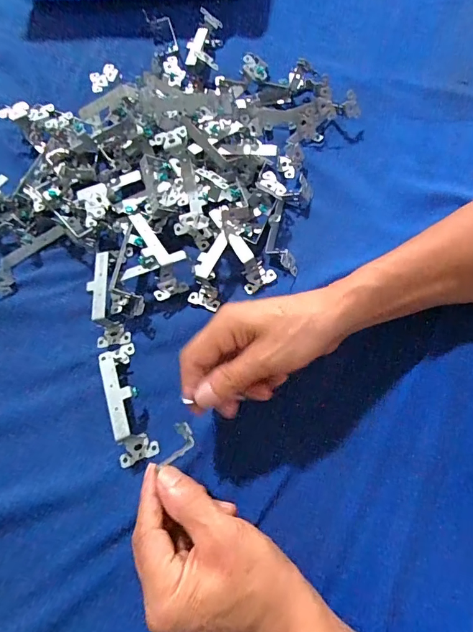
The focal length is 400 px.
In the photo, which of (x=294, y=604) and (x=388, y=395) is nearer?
(x=294, y=604)

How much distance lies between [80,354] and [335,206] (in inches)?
11.61

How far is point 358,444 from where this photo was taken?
1.140 feet

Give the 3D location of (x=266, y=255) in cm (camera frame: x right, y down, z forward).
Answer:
(3.4, -6.4, 40.4)

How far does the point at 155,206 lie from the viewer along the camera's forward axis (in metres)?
0.413

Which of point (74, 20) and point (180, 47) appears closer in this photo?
point (180, 47)

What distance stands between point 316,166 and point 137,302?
239 mm

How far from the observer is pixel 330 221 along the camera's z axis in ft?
1.332

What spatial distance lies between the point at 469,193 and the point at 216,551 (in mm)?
393

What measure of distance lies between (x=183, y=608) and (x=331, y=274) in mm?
277

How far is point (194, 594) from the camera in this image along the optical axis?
0.847 ft

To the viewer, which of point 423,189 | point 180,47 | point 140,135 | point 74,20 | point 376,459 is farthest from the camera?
point 74,20

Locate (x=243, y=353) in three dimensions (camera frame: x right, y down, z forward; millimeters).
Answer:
(8, 26, 307)

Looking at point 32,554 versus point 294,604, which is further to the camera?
point 32,554

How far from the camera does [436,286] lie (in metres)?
0.308

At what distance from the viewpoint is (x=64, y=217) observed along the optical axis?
0.448 metres

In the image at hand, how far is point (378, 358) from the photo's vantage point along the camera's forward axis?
1.147ft

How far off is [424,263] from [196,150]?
0.852 ft

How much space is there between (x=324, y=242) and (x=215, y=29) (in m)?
0.335

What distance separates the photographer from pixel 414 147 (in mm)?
410

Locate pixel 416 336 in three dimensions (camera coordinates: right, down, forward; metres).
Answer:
(0.165, 0.018, 0.342)

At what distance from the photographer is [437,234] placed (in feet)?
1.025

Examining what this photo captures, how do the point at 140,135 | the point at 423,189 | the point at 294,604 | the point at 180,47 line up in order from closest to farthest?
the point at 294,604, the point at 423,189, the point at 140,135, the point at 180,47
